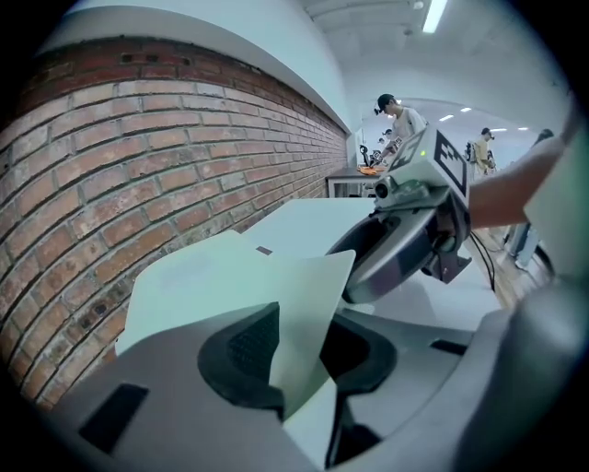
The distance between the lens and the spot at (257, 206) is 0.597 m.
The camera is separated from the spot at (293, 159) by 0.812 m.
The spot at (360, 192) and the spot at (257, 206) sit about 2.994 m from each other.
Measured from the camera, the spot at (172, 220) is 0.307 m away.
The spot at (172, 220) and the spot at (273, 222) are 0.319 m apart.
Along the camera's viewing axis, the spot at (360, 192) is 2.918 m out.
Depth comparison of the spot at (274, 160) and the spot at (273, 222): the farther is the spot at (274, 160).
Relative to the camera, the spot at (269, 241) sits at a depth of 0.387 m.
